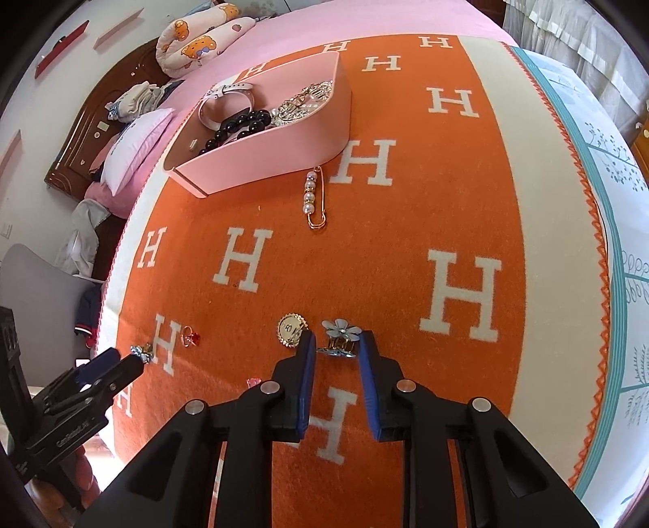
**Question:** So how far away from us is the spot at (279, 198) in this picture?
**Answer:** approximately 195mm

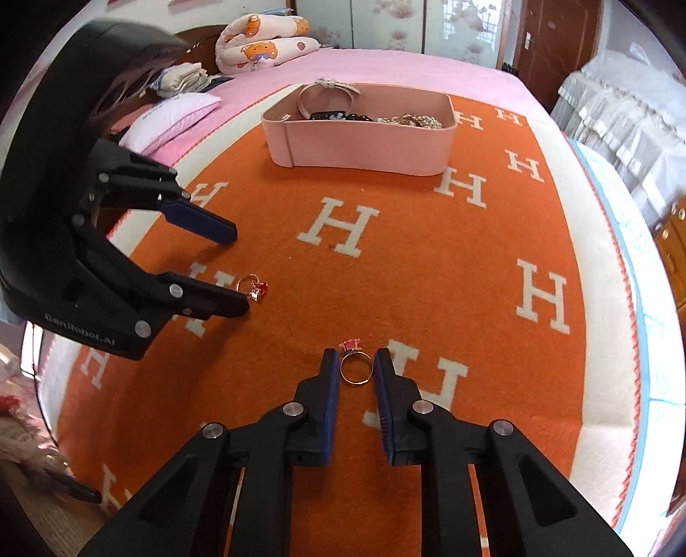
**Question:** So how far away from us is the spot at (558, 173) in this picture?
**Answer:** approximately 238mm

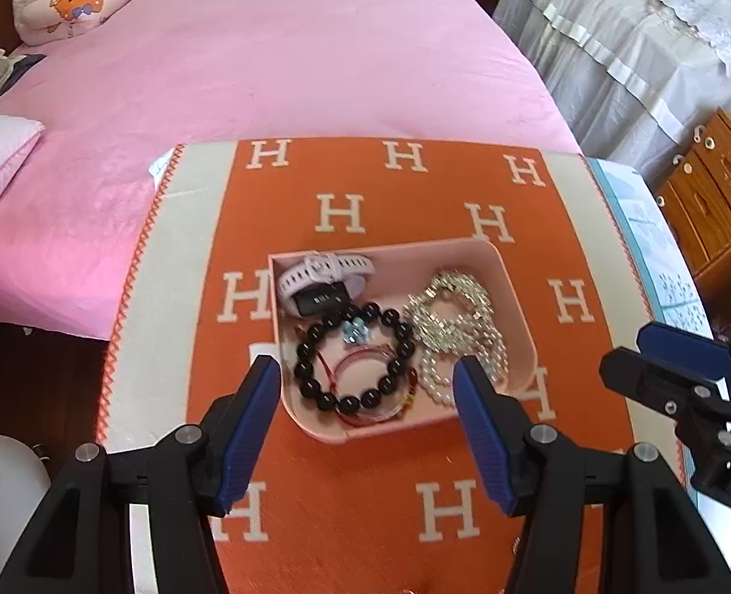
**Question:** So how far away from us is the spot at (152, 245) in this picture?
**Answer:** approximately 315mm

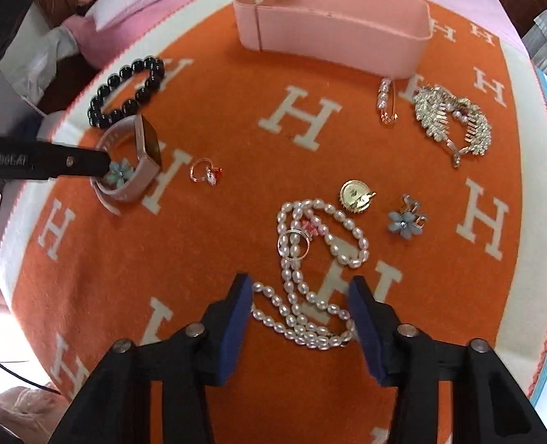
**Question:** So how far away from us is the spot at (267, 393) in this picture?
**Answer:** approximately 123mm

